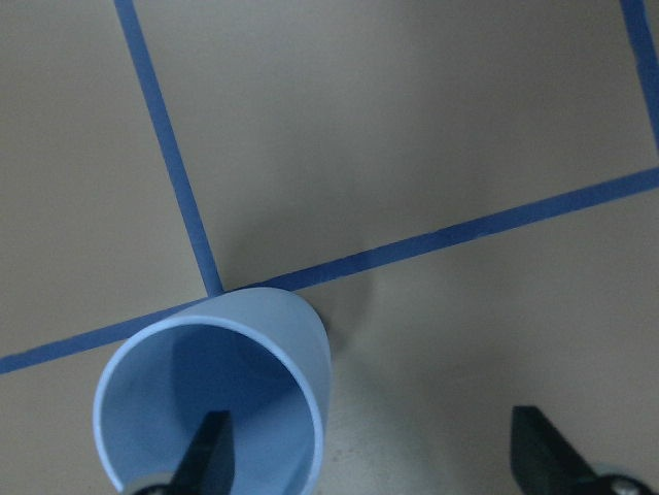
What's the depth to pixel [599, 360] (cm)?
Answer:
23.6 cm
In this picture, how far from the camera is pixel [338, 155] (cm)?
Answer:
24.2 cm
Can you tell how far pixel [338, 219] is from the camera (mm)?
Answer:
246 mm
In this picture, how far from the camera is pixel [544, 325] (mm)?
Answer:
238 mm
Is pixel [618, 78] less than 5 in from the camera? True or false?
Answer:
false
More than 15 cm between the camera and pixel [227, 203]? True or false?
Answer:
true
